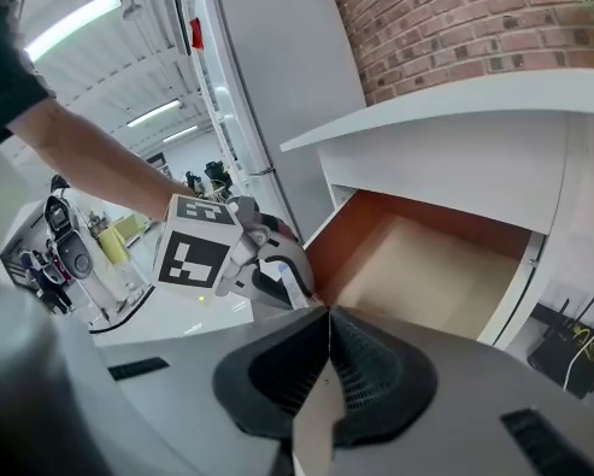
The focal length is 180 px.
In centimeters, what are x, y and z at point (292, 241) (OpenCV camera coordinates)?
(-0.6, 0.4, 22.1)

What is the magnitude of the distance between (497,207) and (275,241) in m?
0.212

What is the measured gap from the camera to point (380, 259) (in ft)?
1.038

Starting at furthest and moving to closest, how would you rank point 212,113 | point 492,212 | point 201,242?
point 212,113 → point 201,242 → point 492,212

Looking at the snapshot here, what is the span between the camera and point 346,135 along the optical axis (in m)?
0.201

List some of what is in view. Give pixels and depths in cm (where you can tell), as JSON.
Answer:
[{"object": "router", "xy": [578, 350]}, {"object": "drawer", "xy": [428, 268], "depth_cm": 23.6}]

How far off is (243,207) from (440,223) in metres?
0.293

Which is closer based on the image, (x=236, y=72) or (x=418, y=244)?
(x=418, y=244)

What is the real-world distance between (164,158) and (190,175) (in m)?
0.979

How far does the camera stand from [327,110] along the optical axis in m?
0.606

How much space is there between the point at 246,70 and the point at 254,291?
2.155 feet

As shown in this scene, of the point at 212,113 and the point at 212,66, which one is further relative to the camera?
the point at 212,113

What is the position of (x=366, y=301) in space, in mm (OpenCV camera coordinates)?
(115, 110, 288)

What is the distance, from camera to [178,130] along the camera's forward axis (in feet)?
14.154

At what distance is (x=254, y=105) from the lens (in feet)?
1.700

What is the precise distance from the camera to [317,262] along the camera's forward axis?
35.7 centimetres

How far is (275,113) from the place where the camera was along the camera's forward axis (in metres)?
0.549

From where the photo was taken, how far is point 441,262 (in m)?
0.223
